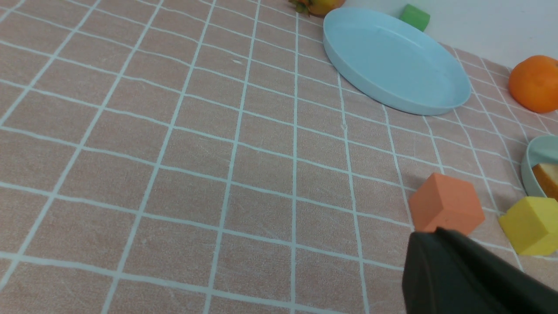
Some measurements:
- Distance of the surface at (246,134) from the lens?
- roughly 32 cm
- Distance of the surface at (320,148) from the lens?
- roughly 35 cm
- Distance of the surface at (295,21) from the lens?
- roughly 50 cm
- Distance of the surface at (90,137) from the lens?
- roughly 25 cm
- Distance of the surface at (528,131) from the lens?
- roughly 48 cm
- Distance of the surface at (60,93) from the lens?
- roughly 27 cm
